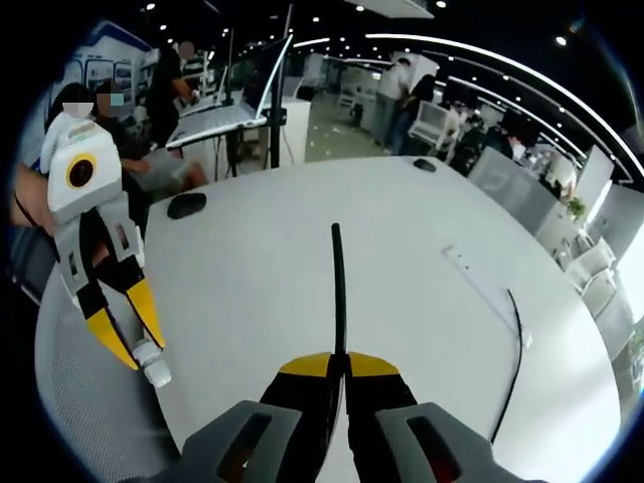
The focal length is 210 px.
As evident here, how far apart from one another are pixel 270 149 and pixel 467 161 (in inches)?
88.75

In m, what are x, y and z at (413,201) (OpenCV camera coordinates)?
(0.228, -0.135, 0.558)

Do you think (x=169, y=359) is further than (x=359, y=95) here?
No

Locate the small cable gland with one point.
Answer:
(156, 373)

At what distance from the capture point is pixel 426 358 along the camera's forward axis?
260 mm

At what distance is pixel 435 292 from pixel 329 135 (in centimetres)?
349.6

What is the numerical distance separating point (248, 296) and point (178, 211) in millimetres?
264

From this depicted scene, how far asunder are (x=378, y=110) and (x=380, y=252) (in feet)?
10.846

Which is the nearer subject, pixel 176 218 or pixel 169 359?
pixel 169 359

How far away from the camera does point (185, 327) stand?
0.774 feet

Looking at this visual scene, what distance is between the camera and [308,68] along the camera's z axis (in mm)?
3349

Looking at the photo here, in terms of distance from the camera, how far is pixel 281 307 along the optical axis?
11.42 inches

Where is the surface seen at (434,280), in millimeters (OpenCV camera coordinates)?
(193, 57, 368)

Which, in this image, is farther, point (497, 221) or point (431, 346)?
point (497, 221)

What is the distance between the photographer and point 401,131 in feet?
8.435

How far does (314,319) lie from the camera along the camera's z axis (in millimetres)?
286

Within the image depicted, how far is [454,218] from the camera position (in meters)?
0.541

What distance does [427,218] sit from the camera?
1.671ft
